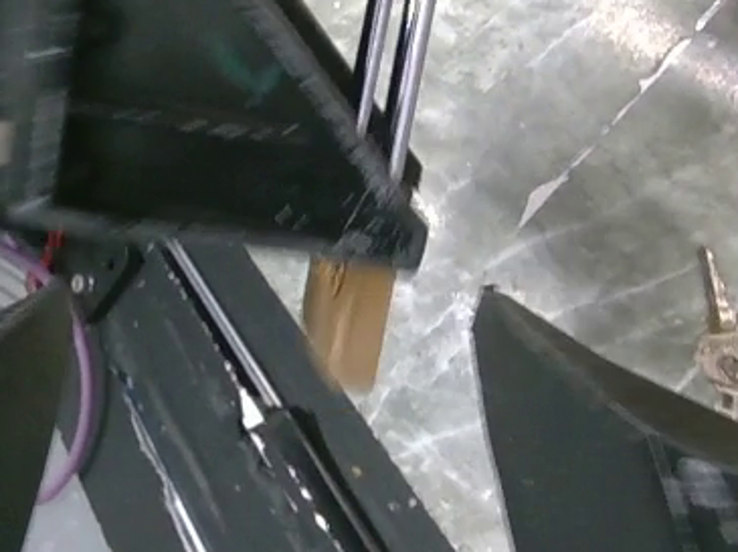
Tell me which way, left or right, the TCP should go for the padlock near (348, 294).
Right.
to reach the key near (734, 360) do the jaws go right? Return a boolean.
True
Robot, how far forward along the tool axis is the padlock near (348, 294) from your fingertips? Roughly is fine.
1 inch.
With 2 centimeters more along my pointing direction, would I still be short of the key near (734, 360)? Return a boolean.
True
